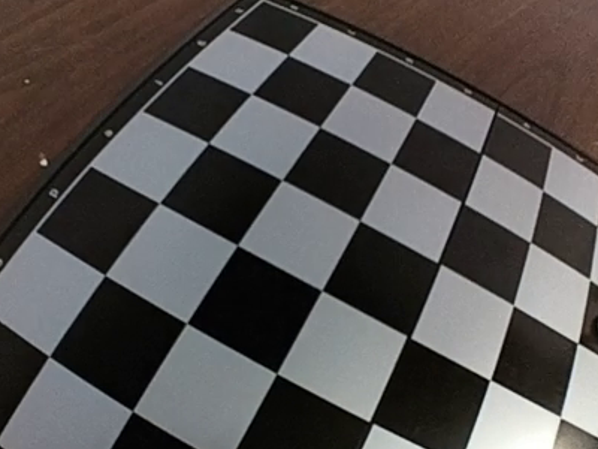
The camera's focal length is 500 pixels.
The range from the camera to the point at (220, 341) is 149 mm.
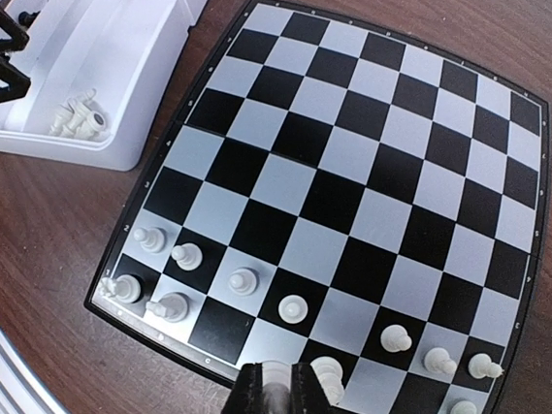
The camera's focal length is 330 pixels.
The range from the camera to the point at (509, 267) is 175 mm.
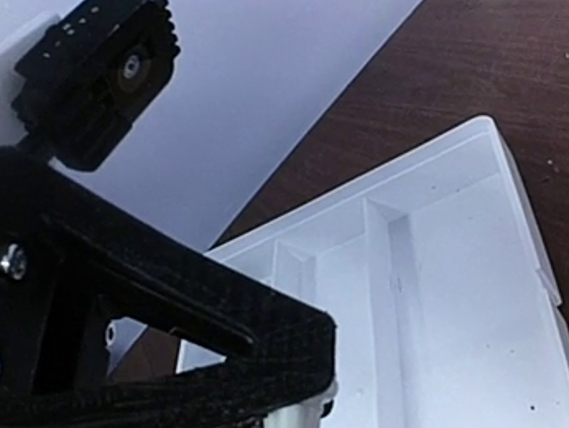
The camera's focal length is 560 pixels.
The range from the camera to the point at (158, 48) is 167 mm.
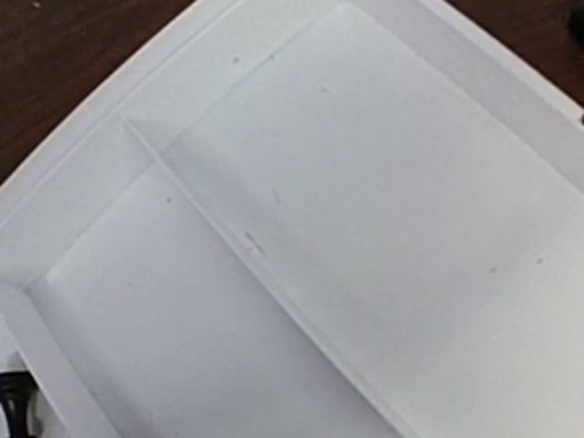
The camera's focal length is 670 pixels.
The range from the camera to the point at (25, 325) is 239 mm.
